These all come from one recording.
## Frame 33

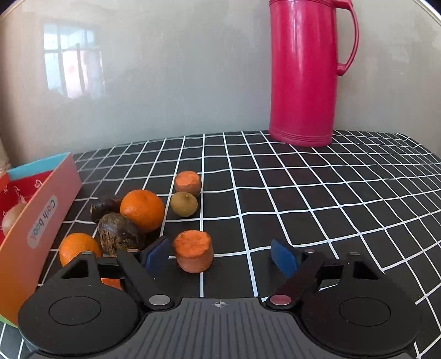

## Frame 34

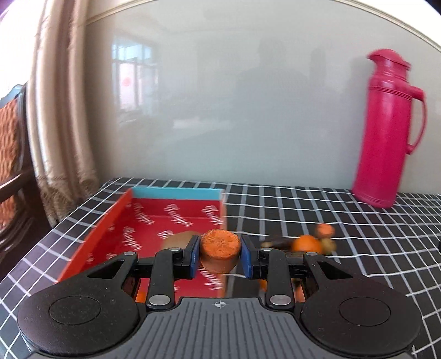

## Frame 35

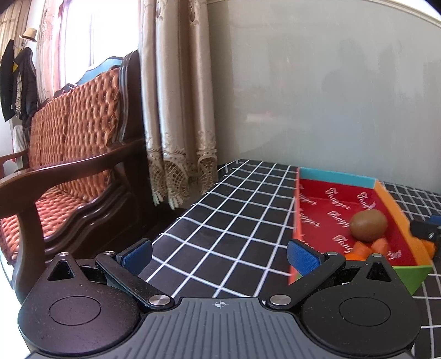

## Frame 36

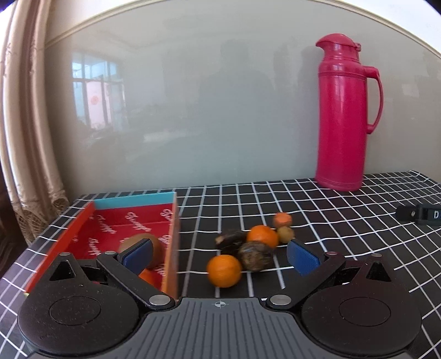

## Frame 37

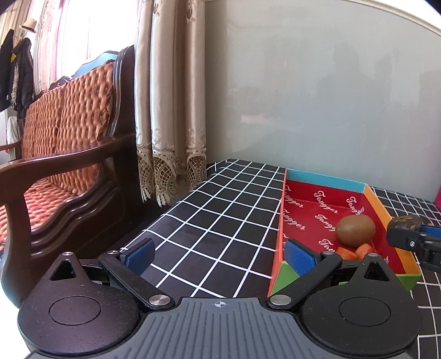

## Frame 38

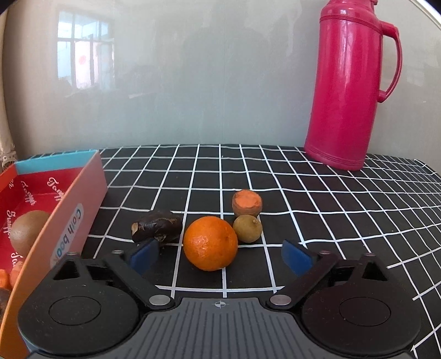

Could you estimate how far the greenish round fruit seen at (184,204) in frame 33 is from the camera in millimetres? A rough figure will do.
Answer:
196
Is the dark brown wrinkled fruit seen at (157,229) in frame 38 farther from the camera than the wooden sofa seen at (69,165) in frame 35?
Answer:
no
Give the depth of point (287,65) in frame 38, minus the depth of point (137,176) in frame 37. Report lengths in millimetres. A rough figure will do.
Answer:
-315
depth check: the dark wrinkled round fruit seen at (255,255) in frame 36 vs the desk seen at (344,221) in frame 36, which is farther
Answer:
desk
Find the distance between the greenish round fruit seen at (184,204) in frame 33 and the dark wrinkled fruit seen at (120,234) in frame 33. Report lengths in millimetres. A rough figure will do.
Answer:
70
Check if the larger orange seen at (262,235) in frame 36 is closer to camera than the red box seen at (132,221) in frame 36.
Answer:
yes
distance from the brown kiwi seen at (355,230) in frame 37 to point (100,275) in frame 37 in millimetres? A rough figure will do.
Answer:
283
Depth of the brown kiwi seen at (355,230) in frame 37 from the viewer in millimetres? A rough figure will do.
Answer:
230
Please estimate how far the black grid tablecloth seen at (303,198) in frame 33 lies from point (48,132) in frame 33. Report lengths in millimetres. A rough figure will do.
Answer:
604
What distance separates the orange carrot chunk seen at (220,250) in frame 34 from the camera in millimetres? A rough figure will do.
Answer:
119
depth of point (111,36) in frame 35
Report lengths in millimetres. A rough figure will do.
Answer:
768
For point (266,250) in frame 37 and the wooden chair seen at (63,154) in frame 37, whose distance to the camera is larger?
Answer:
wooden chair seen at (63,154) in frame 37
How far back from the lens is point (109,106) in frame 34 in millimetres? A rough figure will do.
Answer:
514
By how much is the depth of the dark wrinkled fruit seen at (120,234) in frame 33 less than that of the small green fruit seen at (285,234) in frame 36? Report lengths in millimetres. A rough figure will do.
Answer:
139
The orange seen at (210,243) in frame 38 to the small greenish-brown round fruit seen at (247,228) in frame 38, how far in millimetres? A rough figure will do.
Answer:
44
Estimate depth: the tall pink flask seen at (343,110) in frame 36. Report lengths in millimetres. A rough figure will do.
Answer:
377
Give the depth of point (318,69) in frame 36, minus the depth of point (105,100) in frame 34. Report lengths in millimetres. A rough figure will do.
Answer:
-111
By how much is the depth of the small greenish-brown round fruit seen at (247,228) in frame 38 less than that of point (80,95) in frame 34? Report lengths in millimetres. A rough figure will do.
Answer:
270
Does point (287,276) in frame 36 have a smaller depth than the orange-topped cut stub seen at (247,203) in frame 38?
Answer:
no
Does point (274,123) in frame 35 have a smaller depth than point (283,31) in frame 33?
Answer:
no
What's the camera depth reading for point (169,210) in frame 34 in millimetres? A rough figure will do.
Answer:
363
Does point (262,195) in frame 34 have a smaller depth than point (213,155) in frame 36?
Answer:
yes
